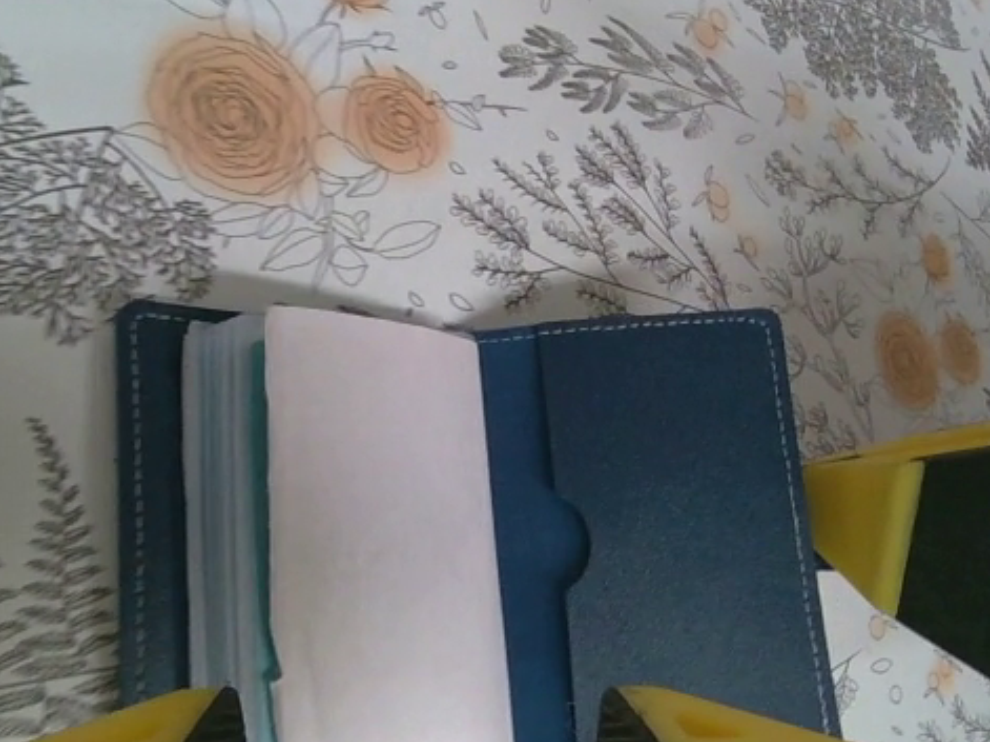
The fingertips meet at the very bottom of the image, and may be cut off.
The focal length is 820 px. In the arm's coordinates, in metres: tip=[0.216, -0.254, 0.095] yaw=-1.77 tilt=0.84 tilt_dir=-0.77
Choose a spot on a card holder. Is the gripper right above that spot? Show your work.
Card holder: pixel (644, 467)
Where the gripper would land: (236, 686)
Error right in the picture ≈ 0.089 m
Error up in the picture ≈ 0.044 m
Picture right, in the arm's axes = (cos(yaw), sin(yaw)) = (cos(-1.77), sin(-1.77)) = (-0.198, -0.980)
Picture up, in the arm's axes = (-sin(yaw), cos(yaw)) = (0.980, -0.198)
Move = error right * picture right + error up * picture up = 0.089 * (-0.198, -0.980) + 0.044 * (0.980, -0.198) = (0.025, -0.096) m
Goal = tip + move = (0.216, -0.254) + (0.025, -0.096) = (0.241, -0.350) m
Distance to move = sqrt(0.025^2 + (-0.096)^2) = 0.099 m
Lined up (within 0.02 m)? 0.099 >= 0.02, so no
